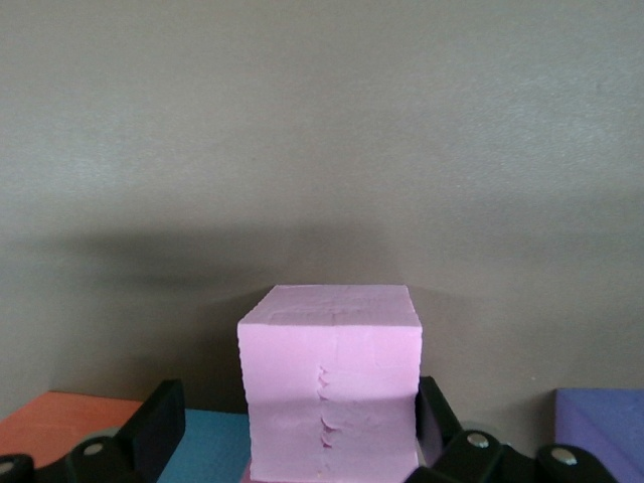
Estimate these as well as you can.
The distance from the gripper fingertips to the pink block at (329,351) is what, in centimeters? 3 centimeters.
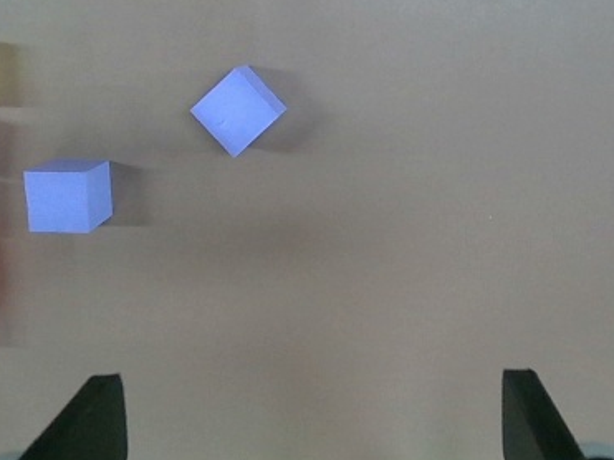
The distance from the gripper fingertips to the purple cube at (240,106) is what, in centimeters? 45 centimeters.
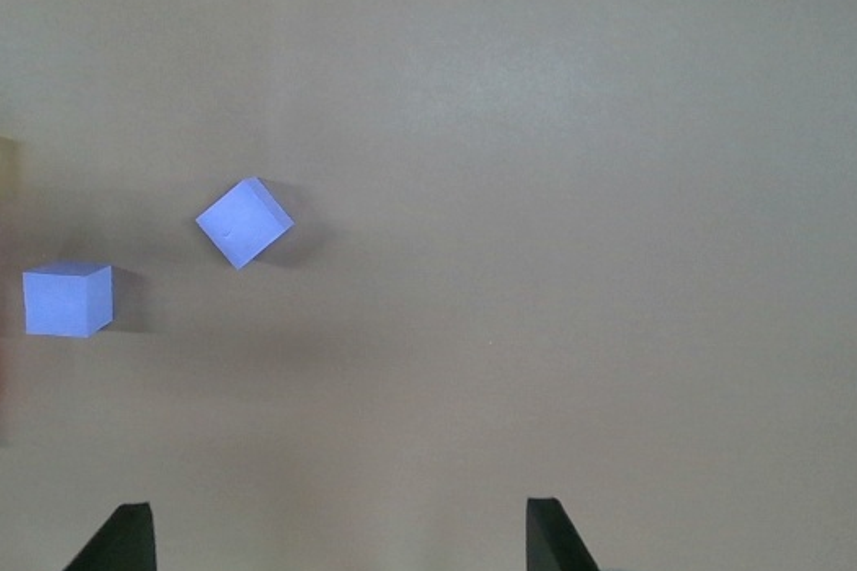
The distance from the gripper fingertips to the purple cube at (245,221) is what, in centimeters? 44 centimeters.
